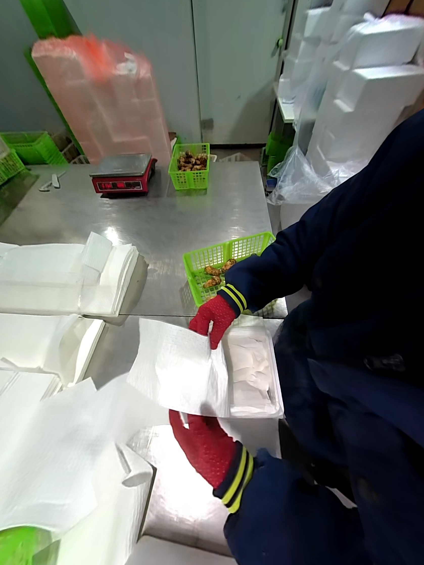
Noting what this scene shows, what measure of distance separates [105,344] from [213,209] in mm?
737

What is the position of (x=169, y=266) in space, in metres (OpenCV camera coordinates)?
(-0.173, -0.064, 0.736)

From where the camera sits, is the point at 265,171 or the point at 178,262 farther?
the point at 265,171

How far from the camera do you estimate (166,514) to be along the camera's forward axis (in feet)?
1.271

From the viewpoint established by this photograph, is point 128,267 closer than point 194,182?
Yes

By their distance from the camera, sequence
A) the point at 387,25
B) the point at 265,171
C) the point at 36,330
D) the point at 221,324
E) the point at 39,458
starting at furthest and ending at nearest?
the point at 265,171, the point at 387,25, the point at 36,330, the point at 39,458, the point at 221,324

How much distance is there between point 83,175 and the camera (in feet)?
3.407

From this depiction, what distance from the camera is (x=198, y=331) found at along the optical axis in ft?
1.152

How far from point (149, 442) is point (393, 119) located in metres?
1.784

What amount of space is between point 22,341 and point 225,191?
3.426 feet

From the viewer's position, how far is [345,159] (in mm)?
1108

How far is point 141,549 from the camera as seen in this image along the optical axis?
332mm

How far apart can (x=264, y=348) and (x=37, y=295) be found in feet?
2.556

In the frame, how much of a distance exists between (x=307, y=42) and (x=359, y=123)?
30.18 inches

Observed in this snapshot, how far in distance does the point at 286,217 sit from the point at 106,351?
3.935ft

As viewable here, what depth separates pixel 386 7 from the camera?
102.1cm

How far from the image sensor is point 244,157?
2115 millimetres

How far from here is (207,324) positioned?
350 mm

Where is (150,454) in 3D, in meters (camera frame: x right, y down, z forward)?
(-0.148, 0.417, 0.437)

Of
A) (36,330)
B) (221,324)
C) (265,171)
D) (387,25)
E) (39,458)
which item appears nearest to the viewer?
(221,324)

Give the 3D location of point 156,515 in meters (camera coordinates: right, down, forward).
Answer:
(-0.119, 0.500, 0.386)

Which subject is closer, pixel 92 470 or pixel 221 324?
pixel 221 324

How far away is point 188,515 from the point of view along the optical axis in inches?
15.16
